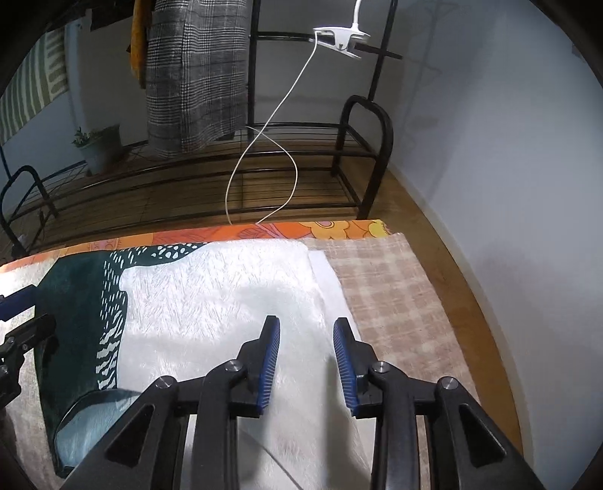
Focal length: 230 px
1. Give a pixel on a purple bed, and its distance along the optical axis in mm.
I'd need a view that shows the purple bed, and this one doesn't.
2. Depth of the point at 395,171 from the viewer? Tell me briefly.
1069mm or so.
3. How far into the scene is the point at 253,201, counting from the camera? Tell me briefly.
Somewhere near 787mm.
